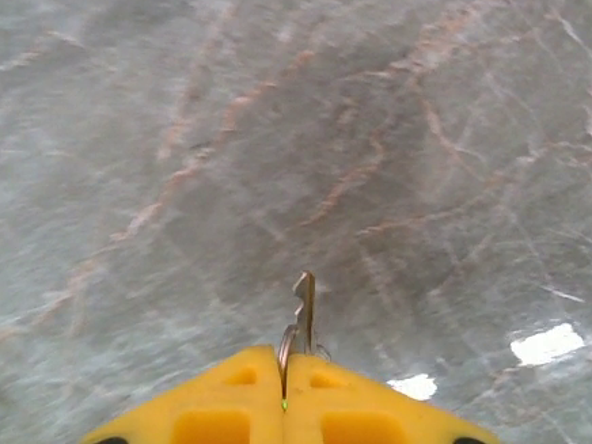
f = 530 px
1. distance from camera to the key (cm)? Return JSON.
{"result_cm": 11.5}
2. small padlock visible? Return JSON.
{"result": false}
